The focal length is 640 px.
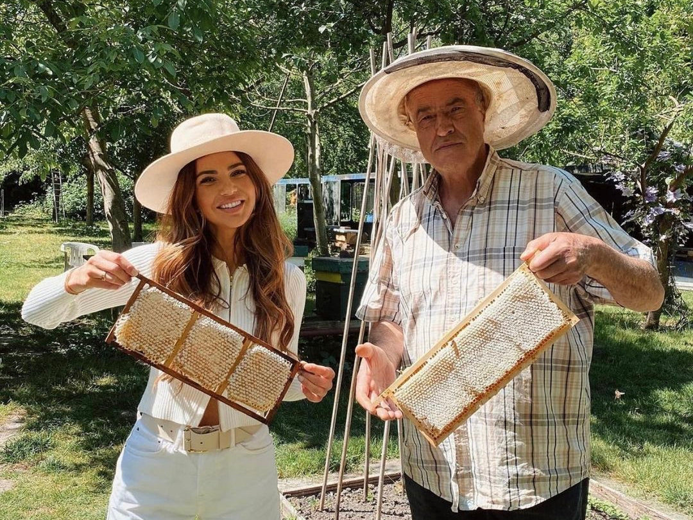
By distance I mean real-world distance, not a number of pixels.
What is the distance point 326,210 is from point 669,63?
17.4 m

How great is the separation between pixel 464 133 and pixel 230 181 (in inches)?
37.5

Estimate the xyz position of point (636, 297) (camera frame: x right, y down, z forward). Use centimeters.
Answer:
(98, 13, 215)

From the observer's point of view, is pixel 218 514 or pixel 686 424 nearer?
pixel 218 514

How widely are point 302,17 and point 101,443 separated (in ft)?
19.8

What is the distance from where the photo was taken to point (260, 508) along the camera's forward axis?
245cm

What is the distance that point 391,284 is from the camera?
2.73 m

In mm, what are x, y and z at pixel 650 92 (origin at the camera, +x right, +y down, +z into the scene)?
(5358, -2953, 11227)

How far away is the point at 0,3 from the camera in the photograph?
6.35 meters

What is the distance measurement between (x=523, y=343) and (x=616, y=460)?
416 cm

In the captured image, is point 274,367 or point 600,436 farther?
point 600,436

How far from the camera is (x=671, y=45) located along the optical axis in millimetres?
9859

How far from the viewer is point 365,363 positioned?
242 cm

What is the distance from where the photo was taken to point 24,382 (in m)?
7.46

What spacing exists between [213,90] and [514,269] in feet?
19.3

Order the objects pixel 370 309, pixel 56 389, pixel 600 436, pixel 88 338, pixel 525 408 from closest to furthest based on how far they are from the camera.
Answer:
pixel 525 408
pixel 370 309
pixel 600 436
pixel 56 389
pixel 88 338

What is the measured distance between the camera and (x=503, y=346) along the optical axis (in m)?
2.09

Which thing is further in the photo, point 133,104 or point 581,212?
point 133,104

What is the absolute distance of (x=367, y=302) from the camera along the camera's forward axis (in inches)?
107

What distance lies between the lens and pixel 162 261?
99.0 inches

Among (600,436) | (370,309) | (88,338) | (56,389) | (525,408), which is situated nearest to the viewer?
(525,408)

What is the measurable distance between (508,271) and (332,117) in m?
18.6

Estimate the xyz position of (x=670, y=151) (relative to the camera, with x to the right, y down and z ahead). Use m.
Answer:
(5.19, -1.74, 10.23)
